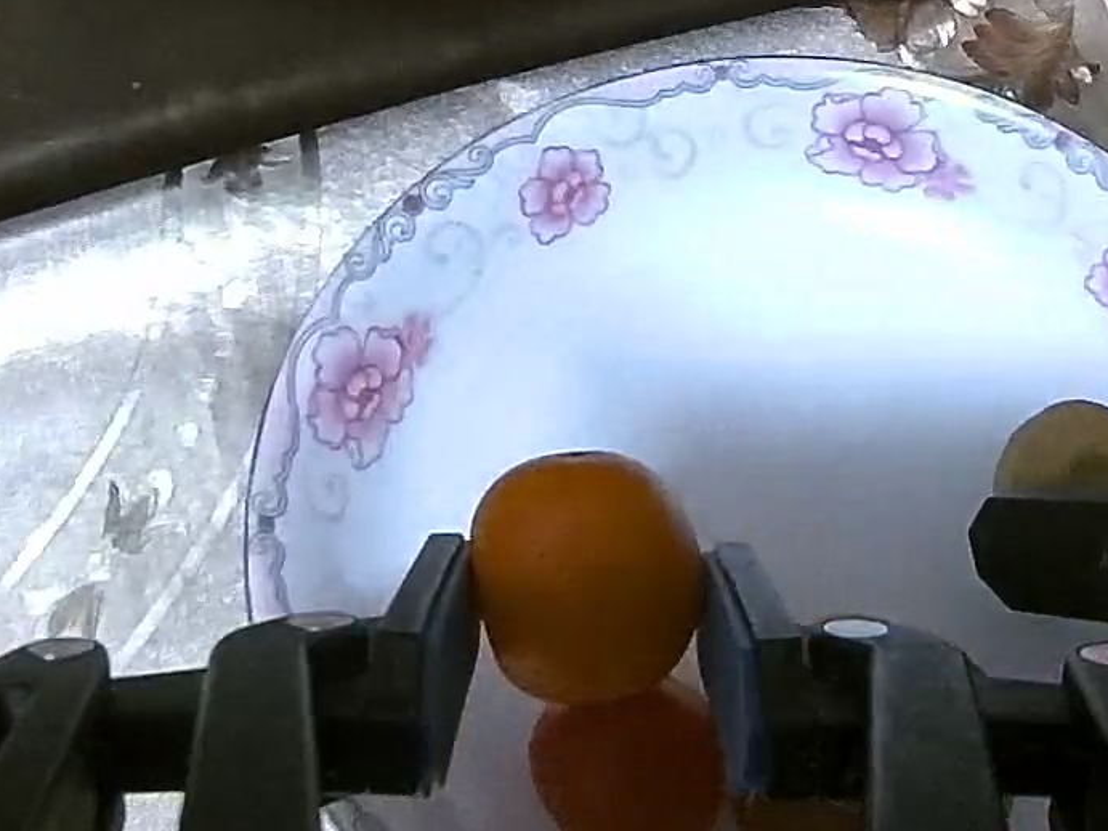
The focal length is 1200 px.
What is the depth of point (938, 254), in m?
0.228
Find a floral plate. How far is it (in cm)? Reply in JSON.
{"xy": [800, 286], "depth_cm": 22.9}
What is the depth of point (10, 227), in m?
0.246
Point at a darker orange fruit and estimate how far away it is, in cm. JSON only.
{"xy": [586, 562], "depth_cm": 13.9}
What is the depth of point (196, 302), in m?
0.238
